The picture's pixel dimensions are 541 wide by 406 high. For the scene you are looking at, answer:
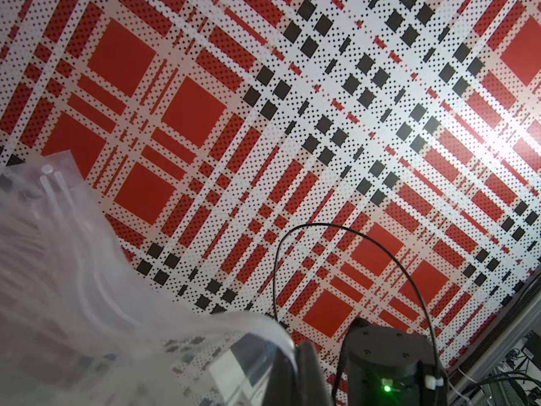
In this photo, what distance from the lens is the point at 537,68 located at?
40.7cm

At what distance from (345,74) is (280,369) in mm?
414

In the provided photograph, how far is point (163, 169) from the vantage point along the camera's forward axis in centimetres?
44.4

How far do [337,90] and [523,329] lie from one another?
1.767 ft

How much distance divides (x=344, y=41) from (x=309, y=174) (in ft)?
0.622

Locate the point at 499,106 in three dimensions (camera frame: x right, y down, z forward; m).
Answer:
(0.370, -0.146, 0.421)

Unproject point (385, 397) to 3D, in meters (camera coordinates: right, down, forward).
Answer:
(0.077, 0.122, 0.183)

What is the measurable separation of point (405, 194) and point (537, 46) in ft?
0.947

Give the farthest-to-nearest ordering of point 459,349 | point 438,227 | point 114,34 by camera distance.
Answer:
point 459,349 → point 438,227 → point 114,34

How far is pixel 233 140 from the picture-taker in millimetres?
433

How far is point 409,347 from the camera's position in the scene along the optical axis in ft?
0.681

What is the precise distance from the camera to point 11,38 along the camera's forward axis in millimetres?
401

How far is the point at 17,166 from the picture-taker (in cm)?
44.3

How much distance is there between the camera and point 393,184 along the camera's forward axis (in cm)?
45.1

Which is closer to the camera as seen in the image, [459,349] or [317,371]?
[317,371]

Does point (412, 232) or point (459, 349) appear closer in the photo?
point (412, 232)

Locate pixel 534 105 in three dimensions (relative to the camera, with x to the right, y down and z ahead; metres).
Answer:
(0.432, -0.149, 0.421)

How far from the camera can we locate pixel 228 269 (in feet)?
1.596

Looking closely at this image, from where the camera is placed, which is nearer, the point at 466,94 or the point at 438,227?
the point at 466,94

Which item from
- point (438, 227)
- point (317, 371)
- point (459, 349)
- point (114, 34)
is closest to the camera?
point (317, 371)

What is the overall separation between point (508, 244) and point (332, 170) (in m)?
0.360

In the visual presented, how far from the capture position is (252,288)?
496mm

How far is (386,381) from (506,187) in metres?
0.451
